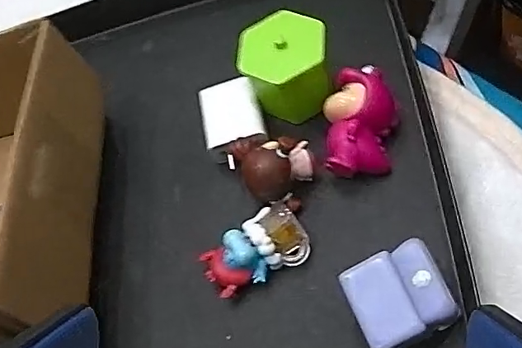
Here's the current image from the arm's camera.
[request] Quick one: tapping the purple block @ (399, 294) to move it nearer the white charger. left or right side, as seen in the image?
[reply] Right
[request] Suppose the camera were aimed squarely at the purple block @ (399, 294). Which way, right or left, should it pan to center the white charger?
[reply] Left
